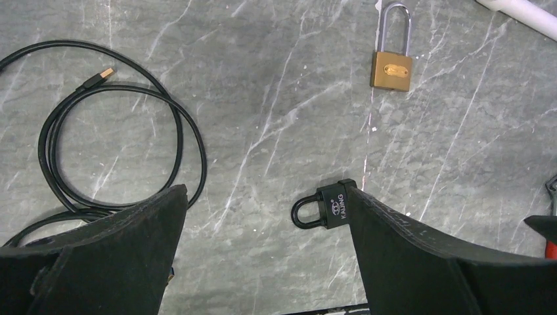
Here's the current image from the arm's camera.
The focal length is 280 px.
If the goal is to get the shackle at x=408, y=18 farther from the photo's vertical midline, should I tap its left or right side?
Left.
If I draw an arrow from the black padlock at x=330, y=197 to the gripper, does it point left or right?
Left.
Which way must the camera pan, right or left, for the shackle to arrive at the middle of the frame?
Right.
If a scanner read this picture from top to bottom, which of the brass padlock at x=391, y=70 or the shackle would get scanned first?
The shackle.
